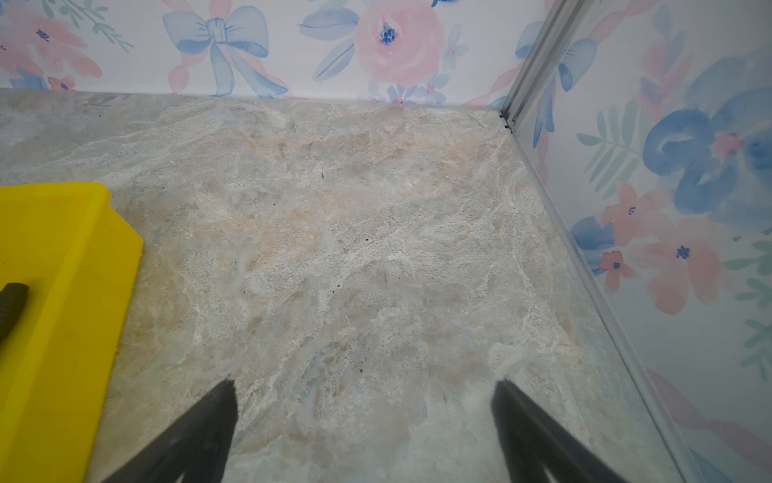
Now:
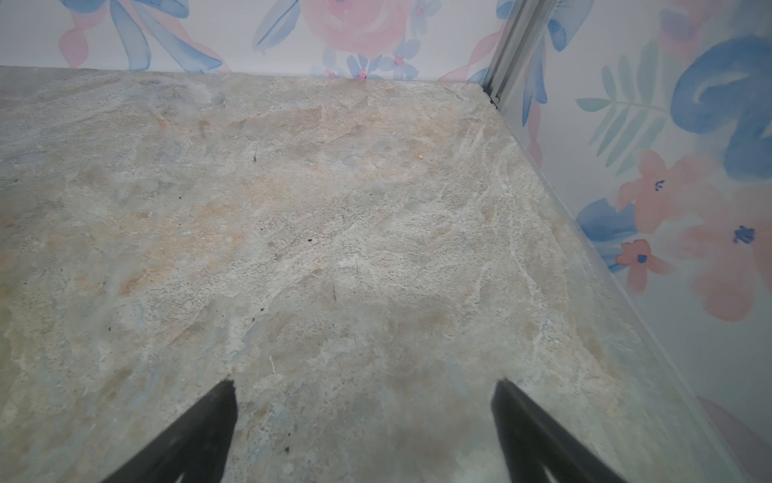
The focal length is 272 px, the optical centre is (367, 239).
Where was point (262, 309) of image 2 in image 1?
[338, 286]
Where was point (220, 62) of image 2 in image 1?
[286, 89]
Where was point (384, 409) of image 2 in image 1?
[420, 353]
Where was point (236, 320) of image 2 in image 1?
[322, 291]
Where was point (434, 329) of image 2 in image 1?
[454, 306]
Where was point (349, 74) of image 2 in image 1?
[388, 99]
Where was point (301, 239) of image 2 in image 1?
[360, 239]
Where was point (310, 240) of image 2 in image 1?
[367, 240]
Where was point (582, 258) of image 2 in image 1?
[566, 262]
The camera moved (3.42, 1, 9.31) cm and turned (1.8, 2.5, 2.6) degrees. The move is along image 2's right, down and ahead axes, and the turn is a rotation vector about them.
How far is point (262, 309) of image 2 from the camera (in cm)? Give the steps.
Match in image 1: (338, 286)
Lens distortion: small
Without the rotation = (338, 286) rotated by (-1.8, -2.5, -2.6) degrees = (328, 297)
Parallax in x = 328 − 262 = 66 px
Pixels from centre = 328 − 367 = -39 px
Depth = (focal length × move right − pixels from centre × move ahead) / parallax = (272 × 3.42 − (-39) × 9.31) / 66 = (930.24 − (-363.09)) / 66 = 1293.33 / 66 = 19.6 cm
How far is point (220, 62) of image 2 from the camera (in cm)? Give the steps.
Match in image 1: (286, 89)
Lens distortion: small, but non-square pixels can throw off triangulation
Estimated depth ≈ 37.9 cm
